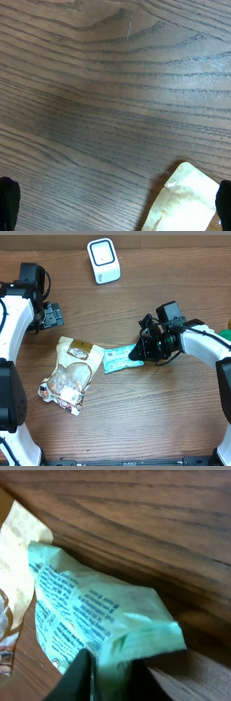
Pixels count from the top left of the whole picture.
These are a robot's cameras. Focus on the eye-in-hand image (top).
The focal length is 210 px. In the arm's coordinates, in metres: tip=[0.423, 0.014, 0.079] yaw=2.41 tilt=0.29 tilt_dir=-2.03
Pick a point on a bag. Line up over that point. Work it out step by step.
Bag: at (182, 202)
Going straight down, the gripper lands at: (122, 138)
Gap right in the image ≈ 0.051 m
Gap up in the image ≈ -0.047 m
Image right, in the arm's axes = (cos(yaw), sin(yaw)) = (cos(2.41), sin(2.41)) = (-0.744, 0.668)
Image up, in the arm's axes = (-sin(yaw), cos(yaw)) = (-0.668, -0.744)
Move = gap right × image right + gap up × image up = 0.051 × (-0.744, 0.668) + (-0.047) × (-0.668, -0.744) = (-0.007, 0.069) m
Target = tip + move = (0.423, 0.014) + (-0.007, 0.069) = (0.416, 0.083) m
Length of the move = √((-0.007)² + 0.069²) = 0.069 m
Already lined up (within 0.02 m)? 0.069 ≥ 0.02, so no
